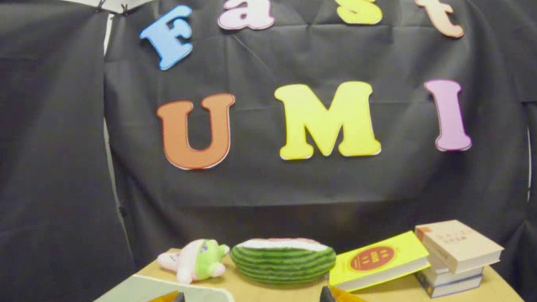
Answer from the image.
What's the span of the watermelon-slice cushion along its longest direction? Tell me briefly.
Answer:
About 28.0 centimeters.
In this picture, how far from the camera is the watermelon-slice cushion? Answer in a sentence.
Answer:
The camera is 62.3 centimeters from the watermelon-slice cushion.
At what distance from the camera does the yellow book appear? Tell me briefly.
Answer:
59.0 centimeters or so.
